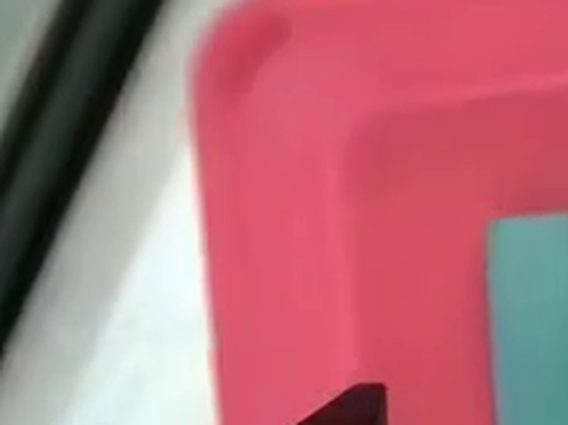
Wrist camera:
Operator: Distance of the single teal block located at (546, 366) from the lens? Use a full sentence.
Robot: Along the camera's viewing axis, the single teal block located at (546, 366) is 18.5 cm out.
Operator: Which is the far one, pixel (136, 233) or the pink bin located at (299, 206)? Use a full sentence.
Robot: Of pixel (136, 233) and the pink bin located at (299, 206), the one with the larger depth is pixel (136, 233).
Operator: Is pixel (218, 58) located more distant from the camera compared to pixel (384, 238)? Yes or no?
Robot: no
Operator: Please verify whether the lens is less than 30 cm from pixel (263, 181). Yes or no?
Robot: yes
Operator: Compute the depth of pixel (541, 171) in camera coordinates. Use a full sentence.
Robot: The camera depth at pixel (541, 171) is 20.6 cm.
